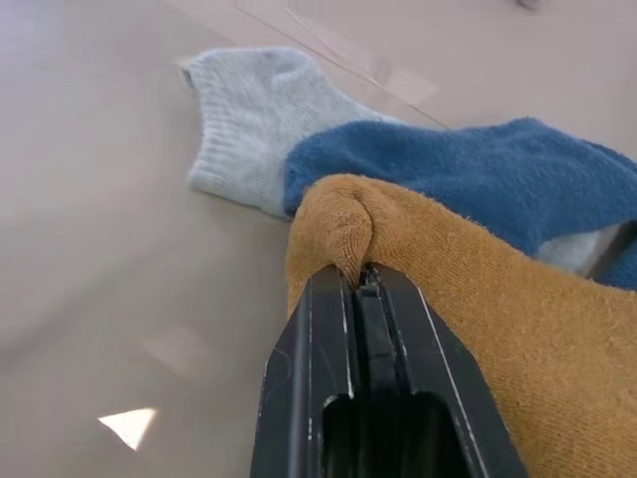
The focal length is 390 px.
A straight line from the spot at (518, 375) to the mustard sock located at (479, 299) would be 2.1 centimetres long.
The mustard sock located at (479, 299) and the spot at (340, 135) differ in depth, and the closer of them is the mustard sock located at (479, 299).
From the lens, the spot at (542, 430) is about 8.6 centimetres away.
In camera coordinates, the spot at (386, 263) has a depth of 9.9 centimetres.
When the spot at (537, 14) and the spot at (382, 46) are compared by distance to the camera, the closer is the spot at (382, 46).
